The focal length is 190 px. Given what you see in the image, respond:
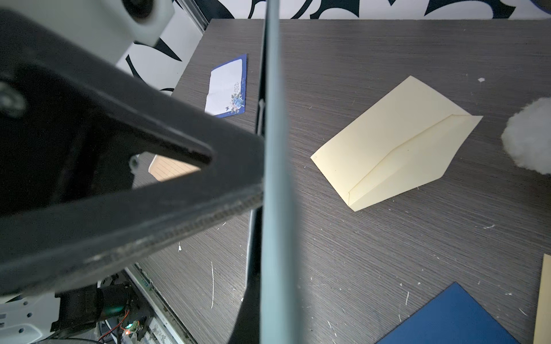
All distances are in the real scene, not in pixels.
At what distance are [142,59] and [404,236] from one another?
0.77 metres

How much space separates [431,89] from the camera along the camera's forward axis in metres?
0.32

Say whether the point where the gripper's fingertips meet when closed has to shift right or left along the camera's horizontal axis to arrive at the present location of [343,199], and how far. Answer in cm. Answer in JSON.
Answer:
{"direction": "right", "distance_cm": 13.2}

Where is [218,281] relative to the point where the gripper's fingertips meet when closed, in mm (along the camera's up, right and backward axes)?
(-150, -93, -288)

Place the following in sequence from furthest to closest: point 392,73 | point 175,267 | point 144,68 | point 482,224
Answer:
point 144,68
point 175,267
point 392,73
point 482,224

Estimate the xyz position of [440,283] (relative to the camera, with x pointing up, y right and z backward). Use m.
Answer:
(-0.133, 0.229, -0.250)

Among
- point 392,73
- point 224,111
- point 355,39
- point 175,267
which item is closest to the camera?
point 392,73

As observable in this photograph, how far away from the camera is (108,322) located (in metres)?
0.42

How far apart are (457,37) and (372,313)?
1.443 ft

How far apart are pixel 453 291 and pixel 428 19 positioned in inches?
16.77

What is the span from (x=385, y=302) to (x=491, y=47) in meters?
0.40

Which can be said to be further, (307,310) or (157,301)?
(157,301)

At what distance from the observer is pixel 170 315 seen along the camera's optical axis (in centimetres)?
40.6

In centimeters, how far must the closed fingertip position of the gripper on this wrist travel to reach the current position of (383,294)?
26.4

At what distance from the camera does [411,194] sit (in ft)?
0.95

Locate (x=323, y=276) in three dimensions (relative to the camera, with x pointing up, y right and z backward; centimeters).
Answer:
(-15.4, 9.3, -30.8)

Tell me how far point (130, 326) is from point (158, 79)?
63.8 centimetres

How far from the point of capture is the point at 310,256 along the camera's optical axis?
325 millimetres

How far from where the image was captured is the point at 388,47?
0.37m

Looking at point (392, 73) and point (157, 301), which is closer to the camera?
point (392, 73)

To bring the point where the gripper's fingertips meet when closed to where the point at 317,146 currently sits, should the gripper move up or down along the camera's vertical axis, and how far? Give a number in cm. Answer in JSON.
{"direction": "up", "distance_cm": 10.0}

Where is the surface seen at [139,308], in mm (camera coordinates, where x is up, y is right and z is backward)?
(-278, -279, -425)

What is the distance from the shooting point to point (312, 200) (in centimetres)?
35.0

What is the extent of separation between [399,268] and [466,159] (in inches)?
6.85

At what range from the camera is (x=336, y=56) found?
413mm

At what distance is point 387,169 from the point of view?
31.0 cm
